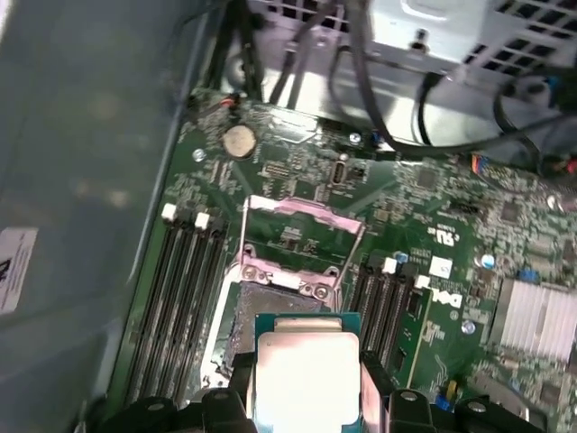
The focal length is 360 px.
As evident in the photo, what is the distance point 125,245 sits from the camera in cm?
20.2

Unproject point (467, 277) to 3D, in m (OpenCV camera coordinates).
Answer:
(0.116, 0.037, 0.228)

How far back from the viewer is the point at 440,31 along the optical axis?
0.496ft

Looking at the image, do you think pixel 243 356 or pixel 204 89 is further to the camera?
pixel 204 89

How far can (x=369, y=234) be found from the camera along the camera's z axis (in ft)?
0.75

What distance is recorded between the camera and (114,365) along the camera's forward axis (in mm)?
225

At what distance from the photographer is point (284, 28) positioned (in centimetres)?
25.2

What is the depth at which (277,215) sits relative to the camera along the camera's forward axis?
0.752 ft

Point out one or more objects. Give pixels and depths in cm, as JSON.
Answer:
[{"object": "cpu", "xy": [307, 375], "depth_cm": 14.5}, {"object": "socket", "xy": [270, 302], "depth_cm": 22.4}]

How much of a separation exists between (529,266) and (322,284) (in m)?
0.14

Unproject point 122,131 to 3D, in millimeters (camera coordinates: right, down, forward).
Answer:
(-77, -42, 167)

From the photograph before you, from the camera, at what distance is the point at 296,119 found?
232mm

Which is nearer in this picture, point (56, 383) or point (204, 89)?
point (56, 383)

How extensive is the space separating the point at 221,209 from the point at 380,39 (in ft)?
0.44

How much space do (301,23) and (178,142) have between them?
11.6 cm

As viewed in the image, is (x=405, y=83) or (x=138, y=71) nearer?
(x=138, y=71)

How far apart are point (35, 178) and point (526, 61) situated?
269mm

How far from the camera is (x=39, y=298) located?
138mm
